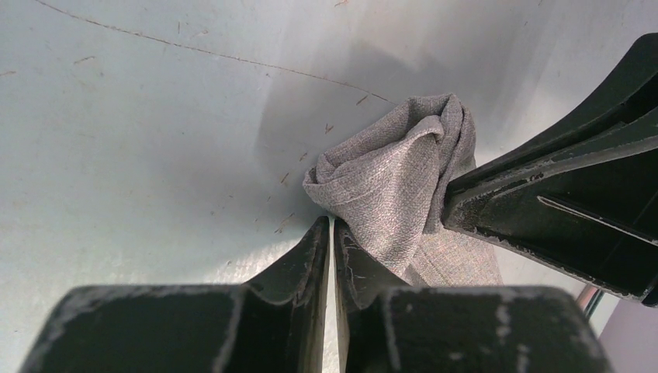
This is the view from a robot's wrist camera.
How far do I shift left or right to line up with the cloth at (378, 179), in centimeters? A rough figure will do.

It comes to 2 centimeters to the right.

